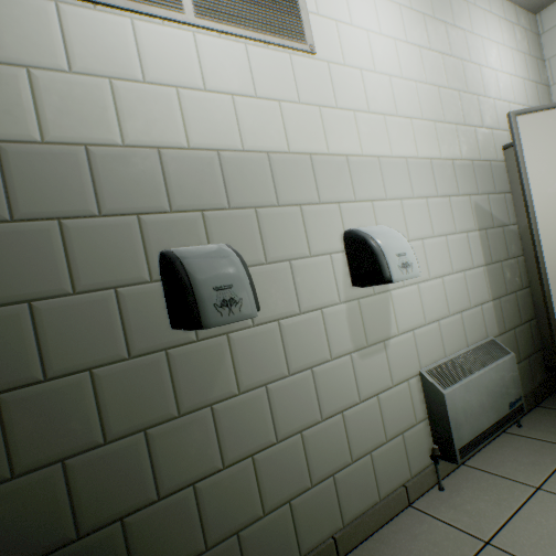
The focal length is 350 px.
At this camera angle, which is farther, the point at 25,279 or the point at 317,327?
the point at 317,327

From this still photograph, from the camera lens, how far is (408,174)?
85.9 inches

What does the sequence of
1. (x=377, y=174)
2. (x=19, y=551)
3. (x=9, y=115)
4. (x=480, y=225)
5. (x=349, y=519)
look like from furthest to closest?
(x=480, y=225) → (x=377, y=174) → (x=349, y=519) → (x=9, y=115) → (x=19, y=551)

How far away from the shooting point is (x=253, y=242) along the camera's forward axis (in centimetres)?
152

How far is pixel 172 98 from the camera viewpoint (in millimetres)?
1412

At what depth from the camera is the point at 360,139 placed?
6.51ft

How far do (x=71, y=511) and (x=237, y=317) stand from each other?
2.58ft

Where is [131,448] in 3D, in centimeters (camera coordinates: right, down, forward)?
(-50, 58, 115)

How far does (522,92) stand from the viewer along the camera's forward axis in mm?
3210

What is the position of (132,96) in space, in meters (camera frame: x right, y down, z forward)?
(-0.54, -0.67, 1.33)

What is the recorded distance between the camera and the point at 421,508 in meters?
1.76

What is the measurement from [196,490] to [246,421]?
30 centimetres

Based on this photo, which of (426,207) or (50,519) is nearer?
(50,519)

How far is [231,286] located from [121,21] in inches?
42.7

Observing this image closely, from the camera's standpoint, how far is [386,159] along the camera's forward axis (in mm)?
2088

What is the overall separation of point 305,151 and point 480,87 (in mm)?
1939

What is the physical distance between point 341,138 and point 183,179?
0.94 metres

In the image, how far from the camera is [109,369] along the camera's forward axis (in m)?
1.15

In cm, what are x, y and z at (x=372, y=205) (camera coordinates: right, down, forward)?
(51, -39, 197)

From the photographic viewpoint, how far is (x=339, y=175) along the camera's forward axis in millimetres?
1860

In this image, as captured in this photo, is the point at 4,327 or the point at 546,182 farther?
the point at 546,182

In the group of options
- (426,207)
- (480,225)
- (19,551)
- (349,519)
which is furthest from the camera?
(480,225)

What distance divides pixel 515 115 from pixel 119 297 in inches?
92.9
